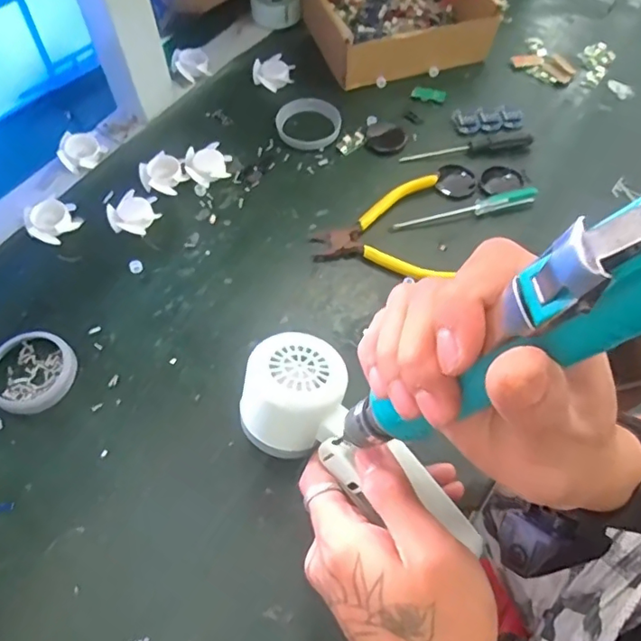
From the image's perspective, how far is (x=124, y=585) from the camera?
325 millimetres

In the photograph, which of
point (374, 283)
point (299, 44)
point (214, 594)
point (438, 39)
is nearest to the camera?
point (214, 594)

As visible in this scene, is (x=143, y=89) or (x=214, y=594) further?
(x=143, y=89)

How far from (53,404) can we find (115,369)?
4.5 cm

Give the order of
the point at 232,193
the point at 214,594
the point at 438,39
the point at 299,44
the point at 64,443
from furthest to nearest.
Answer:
the point at 299,44, the point at 438,39, the point at 232,193, the point at 64,443, the point at 214,594

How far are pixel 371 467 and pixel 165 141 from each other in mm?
347

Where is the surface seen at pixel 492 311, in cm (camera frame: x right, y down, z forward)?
(6.0, -0.3, 19.2)

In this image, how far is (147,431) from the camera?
36.9cm

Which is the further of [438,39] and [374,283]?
[438,39]

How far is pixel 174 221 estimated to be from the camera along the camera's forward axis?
0.453 meters

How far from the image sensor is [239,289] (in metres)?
0.420

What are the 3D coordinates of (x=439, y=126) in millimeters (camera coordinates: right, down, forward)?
(112, -182, 515)

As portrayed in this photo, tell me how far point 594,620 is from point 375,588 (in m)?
0.335

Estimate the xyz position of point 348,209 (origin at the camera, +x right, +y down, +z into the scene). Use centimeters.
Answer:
(2.3, -9.3, 46.0)

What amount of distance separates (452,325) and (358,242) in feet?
0.826

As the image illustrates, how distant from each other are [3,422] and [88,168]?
0.744 ft

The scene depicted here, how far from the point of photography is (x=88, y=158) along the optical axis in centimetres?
47.5

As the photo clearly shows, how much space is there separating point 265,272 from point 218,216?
0.070m

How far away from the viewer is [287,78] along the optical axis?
536 millimetres

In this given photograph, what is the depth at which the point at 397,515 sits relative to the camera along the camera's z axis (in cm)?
26.8

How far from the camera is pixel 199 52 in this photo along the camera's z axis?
0.533 metres

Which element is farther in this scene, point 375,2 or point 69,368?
point 375,2

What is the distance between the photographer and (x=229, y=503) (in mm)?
348
